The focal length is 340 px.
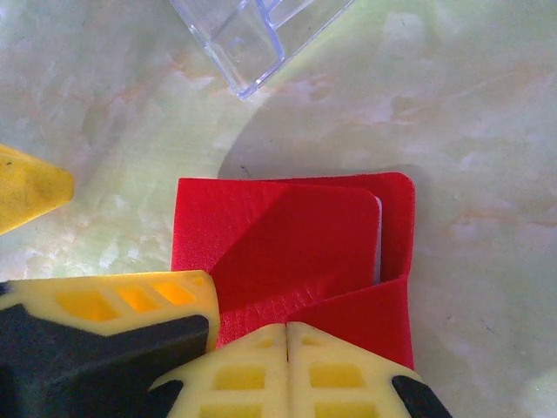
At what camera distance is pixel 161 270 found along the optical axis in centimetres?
13.8

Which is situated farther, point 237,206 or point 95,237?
point 95,237

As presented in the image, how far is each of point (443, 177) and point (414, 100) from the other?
0.03 meters

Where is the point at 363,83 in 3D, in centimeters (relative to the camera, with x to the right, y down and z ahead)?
(2.8, -4.2, 11.3)

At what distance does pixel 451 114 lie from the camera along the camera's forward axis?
10.1 centimetres

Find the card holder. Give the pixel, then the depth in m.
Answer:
(287, 245), 0.101 m

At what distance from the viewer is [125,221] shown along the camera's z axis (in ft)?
0.49

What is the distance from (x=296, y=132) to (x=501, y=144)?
0.06 m

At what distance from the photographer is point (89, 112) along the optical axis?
16.5cm

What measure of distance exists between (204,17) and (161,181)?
0.236 feet

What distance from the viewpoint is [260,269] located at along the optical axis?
0.10 m

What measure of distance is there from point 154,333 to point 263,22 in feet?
0.39

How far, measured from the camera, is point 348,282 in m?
0.09

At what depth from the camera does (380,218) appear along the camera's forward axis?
96mm

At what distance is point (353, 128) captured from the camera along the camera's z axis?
0.11 metres

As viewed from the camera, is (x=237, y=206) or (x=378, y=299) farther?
(x=237, y=206)

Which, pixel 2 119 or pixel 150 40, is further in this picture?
pixel 2 119

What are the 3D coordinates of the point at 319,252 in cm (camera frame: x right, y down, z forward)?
(1.1, 1.2, 9.8)
